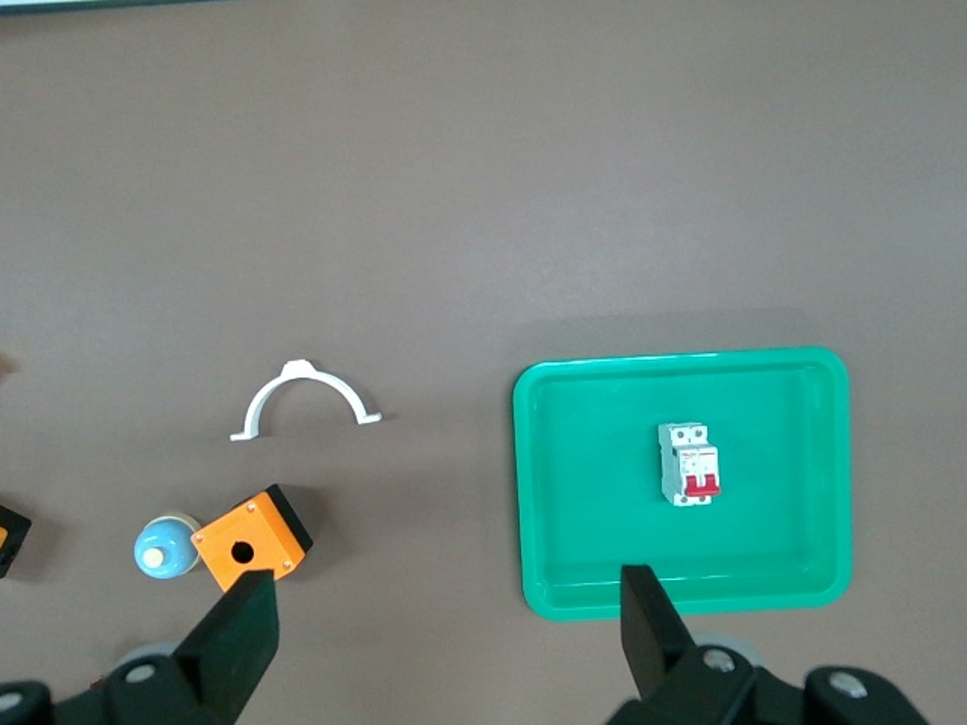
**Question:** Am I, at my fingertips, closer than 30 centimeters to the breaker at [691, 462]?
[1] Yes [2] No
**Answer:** 2

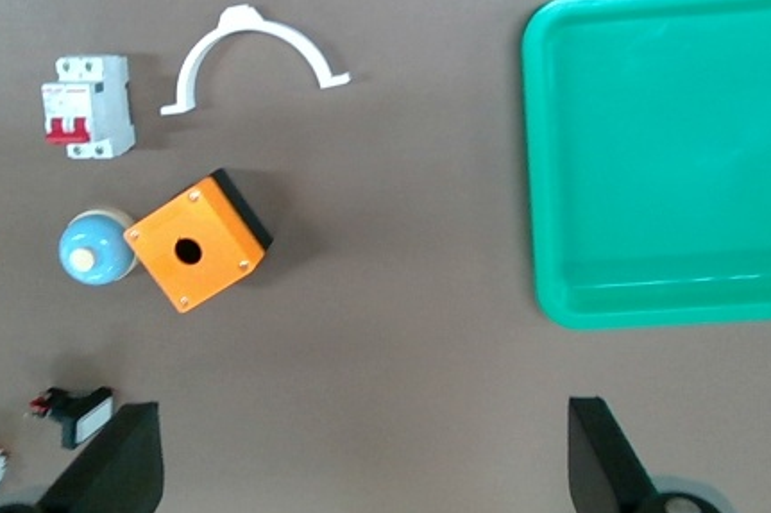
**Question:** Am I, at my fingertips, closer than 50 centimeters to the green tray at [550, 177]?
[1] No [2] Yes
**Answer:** 2

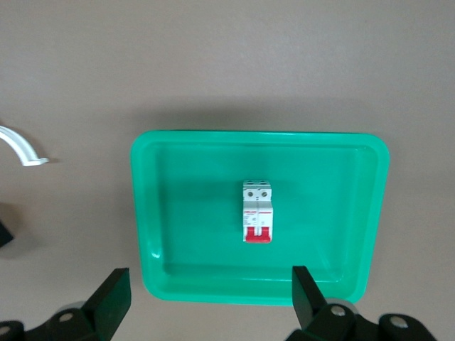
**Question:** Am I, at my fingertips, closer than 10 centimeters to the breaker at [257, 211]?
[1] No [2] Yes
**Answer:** 1

